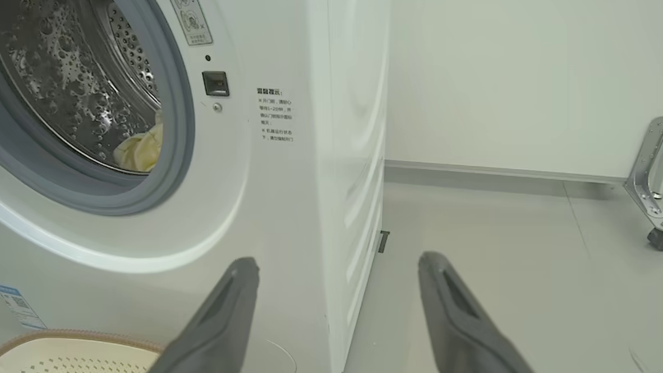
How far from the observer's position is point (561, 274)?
79.6cm

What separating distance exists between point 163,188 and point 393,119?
2.182 feet

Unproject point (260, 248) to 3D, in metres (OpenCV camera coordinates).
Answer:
(-0.077, 0.069, 0.445)

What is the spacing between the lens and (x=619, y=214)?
0.956 m

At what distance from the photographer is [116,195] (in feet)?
1.622

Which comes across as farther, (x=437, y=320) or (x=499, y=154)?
(x=499, y=154)

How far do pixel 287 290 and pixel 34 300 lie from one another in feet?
1.530

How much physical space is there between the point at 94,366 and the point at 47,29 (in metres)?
0.503

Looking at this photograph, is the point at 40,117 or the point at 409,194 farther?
the point at 409,194

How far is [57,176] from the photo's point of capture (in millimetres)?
518

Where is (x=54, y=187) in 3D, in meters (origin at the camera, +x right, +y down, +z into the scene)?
(-0.346, 0.002, 0.513)

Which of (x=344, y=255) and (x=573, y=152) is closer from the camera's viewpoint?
(x=344, y=255)

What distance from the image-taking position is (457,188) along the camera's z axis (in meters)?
1.087

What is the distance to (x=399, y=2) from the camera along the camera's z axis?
87.1cm

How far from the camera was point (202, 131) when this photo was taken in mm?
407

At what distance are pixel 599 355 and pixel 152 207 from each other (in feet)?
2.337

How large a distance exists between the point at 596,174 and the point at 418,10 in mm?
578

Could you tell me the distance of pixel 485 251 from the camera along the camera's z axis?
0.865 m

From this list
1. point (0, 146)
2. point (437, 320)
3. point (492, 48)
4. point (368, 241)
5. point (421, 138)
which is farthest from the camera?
point (421, 138)

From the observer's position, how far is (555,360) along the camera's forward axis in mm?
632

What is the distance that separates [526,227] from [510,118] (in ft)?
0.838

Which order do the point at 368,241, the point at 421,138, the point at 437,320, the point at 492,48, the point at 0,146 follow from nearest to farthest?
the point at 437,320 → the point at 0,146 → the point at 368,241 → the point at 492,48 → the point at 421,138

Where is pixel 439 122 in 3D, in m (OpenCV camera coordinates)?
(0.258, -0.153, 0.987)
